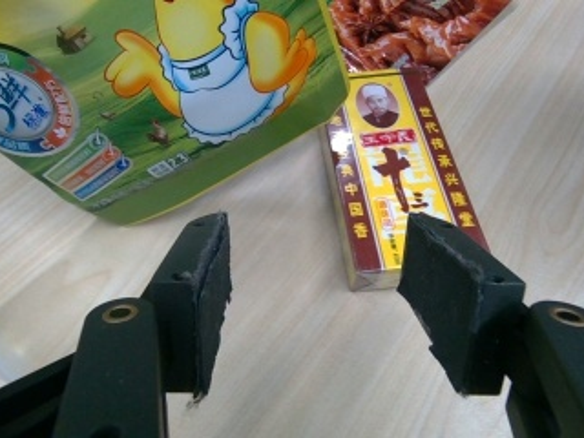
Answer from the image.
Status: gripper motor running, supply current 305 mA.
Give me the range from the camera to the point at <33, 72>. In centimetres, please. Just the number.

13.3

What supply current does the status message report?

The status message reports a supply current of 305 mA.

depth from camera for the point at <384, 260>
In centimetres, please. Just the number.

16.8

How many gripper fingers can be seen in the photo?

Two gripper fingers can be seen.

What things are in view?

A green package with a cartoon bird, a yellow and brown box with a portrait on it, a clear pack of reddish-brown pieces, and two black gripper fingers are in view over a light tabletop.

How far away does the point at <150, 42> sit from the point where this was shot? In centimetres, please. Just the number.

13.7

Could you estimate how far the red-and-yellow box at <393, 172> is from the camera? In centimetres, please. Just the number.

18.9

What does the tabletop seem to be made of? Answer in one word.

Wood

